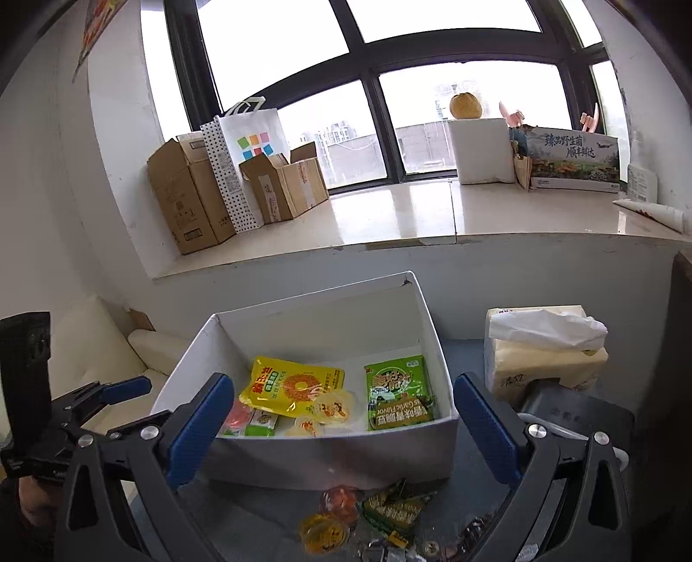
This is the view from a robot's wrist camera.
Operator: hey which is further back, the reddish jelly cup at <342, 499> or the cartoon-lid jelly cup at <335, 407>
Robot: cartoon-lid jelly cup
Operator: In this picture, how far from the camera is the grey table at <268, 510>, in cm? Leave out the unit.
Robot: 21
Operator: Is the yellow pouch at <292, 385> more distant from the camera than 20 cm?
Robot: Yep.
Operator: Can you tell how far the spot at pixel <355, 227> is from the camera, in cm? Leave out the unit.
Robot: 49
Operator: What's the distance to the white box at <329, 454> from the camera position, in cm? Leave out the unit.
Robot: 16
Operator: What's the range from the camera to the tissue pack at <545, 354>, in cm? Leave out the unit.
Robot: 19
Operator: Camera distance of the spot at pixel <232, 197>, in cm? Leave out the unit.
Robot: 75
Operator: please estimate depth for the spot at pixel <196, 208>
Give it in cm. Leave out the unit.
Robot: 71
